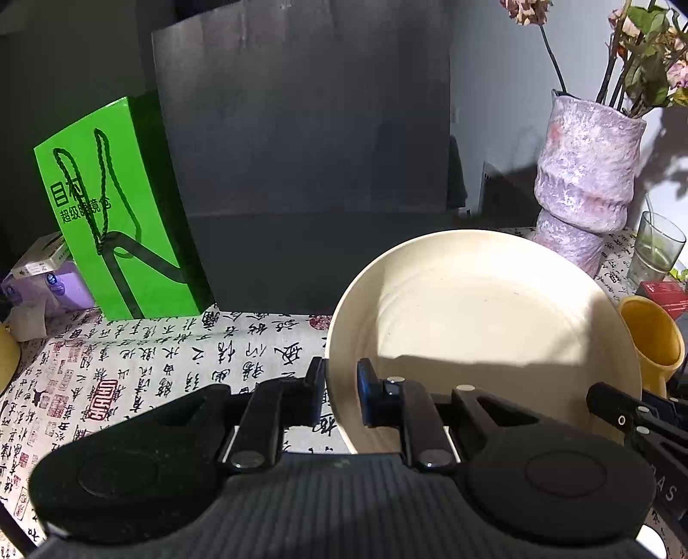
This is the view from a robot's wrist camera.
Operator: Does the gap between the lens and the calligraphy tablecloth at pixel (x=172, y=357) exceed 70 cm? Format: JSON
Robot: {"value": false}
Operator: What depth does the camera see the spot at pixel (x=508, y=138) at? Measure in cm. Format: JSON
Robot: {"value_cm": 106}
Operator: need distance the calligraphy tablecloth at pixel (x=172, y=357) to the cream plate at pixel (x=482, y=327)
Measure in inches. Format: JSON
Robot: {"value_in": 13}
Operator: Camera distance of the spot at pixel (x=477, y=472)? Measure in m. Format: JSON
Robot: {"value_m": 0.05}
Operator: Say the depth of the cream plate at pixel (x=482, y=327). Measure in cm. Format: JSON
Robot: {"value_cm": 21}
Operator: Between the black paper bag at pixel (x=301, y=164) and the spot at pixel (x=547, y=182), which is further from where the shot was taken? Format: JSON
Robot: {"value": "spot at pixel (x=547, y=182)"}
